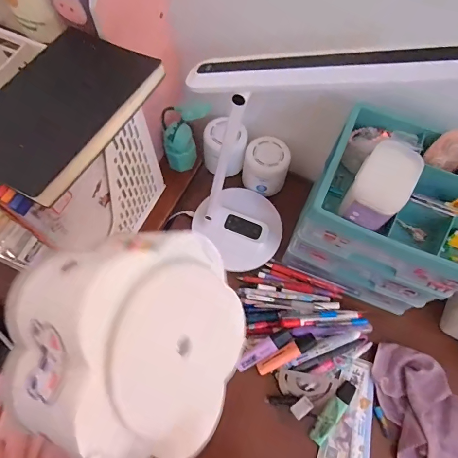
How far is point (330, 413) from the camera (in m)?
0.529
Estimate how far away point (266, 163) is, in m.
0.627
